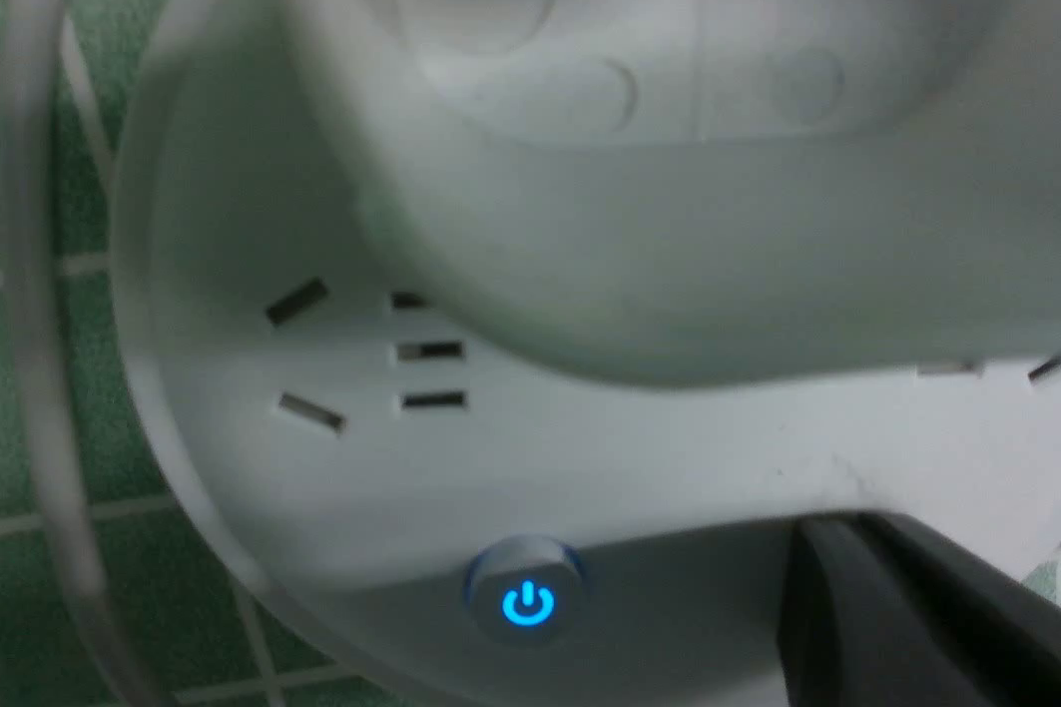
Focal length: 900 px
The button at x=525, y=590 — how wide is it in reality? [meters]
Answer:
0.015
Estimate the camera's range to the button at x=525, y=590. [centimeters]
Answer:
11.3
